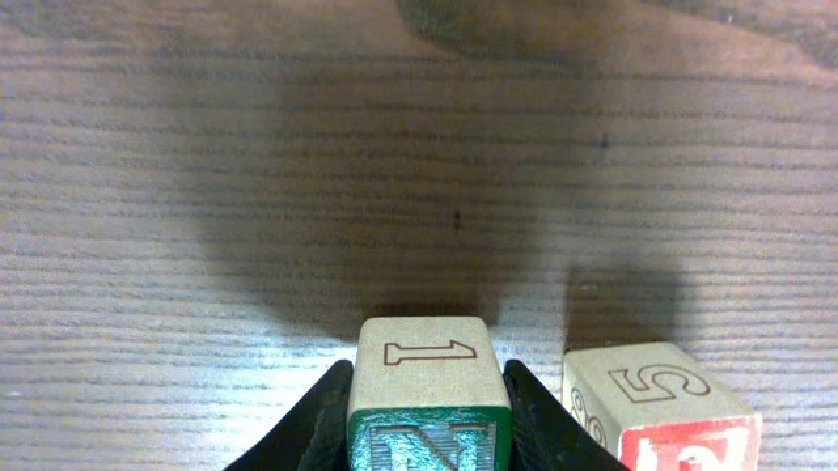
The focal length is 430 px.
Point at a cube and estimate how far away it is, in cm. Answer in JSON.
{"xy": [428, 414], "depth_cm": 7.5}
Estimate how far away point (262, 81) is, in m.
0.090
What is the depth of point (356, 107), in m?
0.093
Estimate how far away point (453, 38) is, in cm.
9.1
